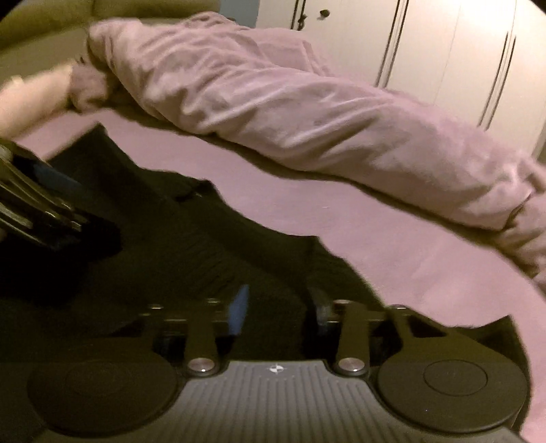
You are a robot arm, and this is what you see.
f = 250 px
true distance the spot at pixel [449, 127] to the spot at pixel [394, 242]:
0.188 meters.
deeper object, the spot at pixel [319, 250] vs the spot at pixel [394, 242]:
The spot at pixel [394, 242].
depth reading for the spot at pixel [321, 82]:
0.326 meters.
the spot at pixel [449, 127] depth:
0.272 meters.
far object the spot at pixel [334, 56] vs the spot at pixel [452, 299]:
The spot at pixel [334, 56].
